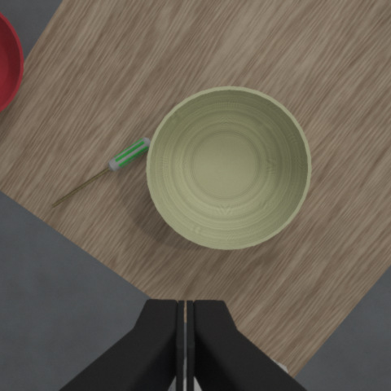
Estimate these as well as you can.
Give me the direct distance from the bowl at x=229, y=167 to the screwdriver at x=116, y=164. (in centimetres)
Straight line: 10.9 centimetres.
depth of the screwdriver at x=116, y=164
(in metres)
Around 0.448 metres.
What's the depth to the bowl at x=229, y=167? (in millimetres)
That's 456 millimetres.
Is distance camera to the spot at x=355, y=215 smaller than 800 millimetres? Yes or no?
yes
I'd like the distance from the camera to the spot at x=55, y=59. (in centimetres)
44.6 centimetres or so.
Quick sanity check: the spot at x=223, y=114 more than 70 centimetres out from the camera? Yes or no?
no
